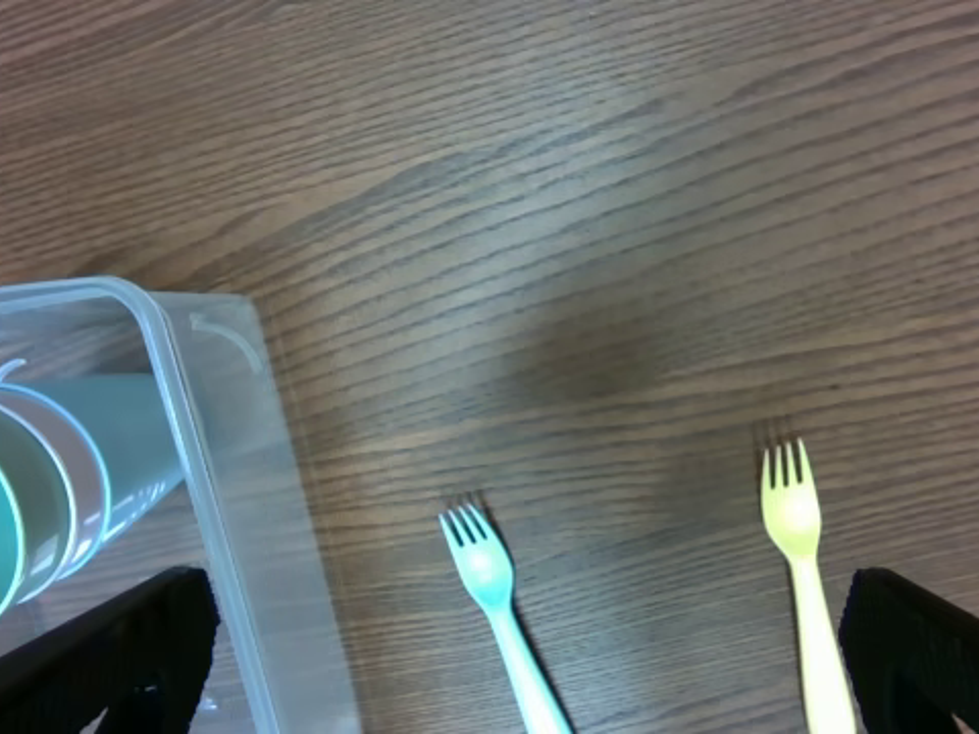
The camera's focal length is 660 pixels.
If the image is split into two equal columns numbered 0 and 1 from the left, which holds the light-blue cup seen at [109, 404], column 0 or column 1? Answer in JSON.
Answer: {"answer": "column 0"}
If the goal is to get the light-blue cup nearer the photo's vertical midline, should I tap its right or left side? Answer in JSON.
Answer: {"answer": "left"}
